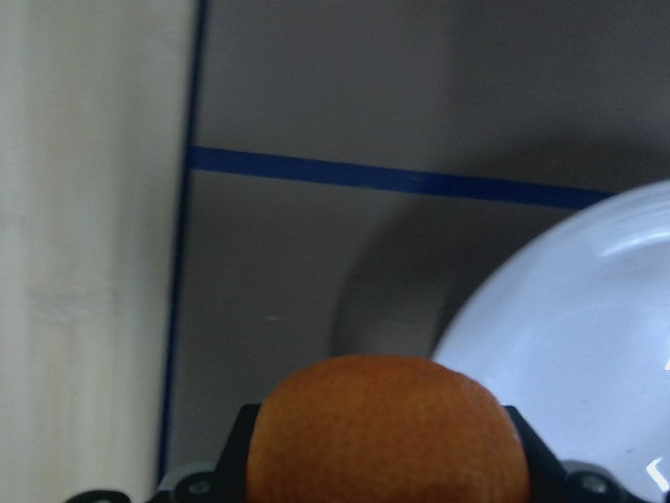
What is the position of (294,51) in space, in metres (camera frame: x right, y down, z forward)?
(-0.018, -0.079, 0.192)

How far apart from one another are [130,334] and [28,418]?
0.220 ft

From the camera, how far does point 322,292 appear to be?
0.223 meters

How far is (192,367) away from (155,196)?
3.28 inches

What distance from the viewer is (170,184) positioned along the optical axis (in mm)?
204

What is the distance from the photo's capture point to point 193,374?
0.233 meters

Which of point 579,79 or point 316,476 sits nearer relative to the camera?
point 316,476

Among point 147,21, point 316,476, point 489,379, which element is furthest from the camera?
point 489,379

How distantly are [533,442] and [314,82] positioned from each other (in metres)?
0.150

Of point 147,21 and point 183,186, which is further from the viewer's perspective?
point 183,186

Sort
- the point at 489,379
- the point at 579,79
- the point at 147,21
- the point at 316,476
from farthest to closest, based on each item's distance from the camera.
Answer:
the point at 489,379
the point at 579,79
the point at 147,21
the point at 316,476

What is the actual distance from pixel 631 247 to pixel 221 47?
0.186 m

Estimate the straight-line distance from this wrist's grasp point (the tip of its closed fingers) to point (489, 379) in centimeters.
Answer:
9.4

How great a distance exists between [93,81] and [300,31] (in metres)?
0.083

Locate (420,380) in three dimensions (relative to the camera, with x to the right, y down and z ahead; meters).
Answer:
(0.020, 0.033, 0.122)

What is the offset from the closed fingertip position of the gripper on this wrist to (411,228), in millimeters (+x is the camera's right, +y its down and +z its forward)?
(21, -68, 56)

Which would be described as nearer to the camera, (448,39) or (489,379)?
(448,39)

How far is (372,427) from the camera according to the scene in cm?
10.9

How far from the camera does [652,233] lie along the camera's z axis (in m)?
0.197

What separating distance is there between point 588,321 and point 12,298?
0.847ft

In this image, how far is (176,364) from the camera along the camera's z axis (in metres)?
0.231

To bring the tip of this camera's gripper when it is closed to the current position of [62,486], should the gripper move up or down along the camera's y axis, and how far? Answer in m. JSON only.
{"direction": "down", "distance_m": 0.062}

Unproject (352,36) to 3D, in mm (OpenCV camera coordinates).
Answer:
(5, -85, 191)

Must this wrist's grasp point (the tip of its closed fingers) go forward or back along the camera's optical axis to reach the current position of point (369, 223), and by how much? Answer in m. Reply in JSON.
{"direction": "forward", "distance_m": 0.055}

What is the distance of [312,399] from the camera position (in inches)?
4.65

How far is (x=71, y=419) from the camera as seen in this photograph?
0.771 feet

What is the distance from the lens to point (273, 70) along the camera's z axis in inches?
7.60
